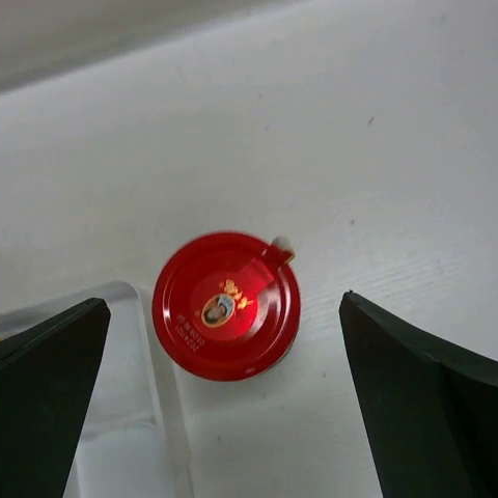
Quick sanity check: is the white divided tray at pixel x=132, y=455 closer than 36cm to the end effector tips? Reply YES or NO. YES.
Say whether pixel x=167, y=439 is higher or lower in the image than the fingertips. Lower.
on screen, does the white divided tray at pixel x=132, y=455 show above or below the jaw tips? Below.
